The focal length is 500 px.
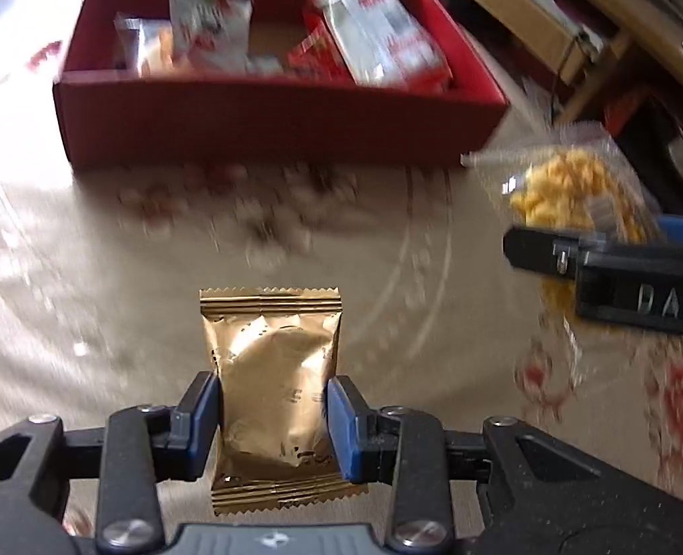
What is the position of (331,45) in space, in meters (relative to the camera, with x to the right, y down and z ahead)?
(-0.003, -0.167, 0.329)

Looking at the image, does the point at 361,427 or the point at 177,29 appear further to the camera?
the point at 177,29

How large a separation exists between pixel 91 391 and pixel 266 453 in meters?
0.118

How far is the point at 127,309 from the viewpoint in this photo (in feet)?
0.766

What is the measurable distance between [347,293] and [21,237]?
0.189m

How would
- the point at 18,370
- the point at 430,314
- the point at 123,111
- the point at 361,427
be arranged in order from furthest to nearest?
the point at 430,314
the point at 123,111
the point at 18,370
the point at 361,427

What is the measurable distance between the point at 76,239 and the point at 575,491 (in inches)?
10.20

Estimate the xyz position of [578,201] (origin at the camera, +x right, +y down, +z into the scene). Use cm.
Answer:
(9.8, -3.0, 18.4)

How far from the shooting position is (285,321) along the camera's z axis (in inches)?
6.16

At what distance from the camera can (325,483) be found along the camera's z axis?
0.142m

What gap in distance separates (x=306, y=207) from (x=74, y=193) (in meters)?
0.142

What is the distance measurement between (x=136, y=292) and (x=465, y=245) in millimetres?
208

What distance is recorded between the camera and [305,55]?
32.0cm

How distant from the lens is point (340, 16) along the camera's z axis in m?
0.331

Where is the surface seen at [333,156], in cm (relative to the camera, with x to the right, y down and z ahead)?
(-0.4, -7.8, 31.3)

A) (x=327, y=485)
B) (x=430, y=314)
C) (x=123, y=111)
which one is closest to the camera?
(x=327, y=485)

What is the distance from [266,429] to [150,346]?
4.52 inches

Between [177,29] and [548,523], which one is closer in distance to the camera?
[548,523]

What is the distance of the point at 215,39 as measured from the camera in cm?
26.2

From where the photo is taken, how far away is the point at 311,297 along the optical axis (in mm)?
164

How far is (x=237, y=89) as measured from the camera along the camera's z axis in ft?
0.808

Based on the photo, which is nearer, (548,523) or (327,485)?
(548,523)

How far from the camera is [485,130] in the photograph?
319mm
